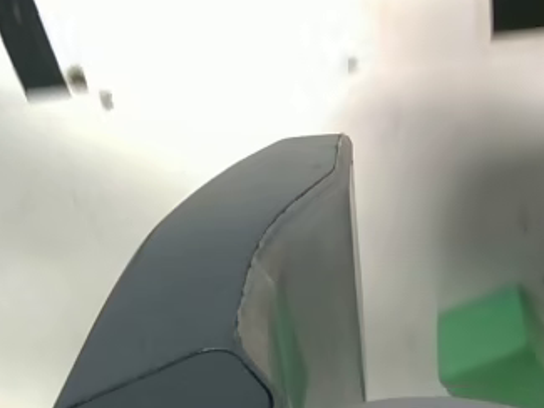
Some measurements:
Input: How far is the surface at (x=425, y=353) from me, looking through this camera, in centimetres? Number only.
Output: 30.8
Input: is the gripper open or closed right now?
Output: it's hard to tell, since only one finger is clearly in view.
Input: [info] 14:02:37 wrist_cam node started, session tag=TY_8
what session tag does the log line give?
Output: it's TY_8
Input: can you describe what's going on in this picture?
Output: a grey gripper finger reaches up from the bottom over a pale, shiny surface. there's a green block at the lower right, and dark objects poke in at the top corners. the light is very bright near the top.
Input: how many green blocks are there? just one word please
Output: one
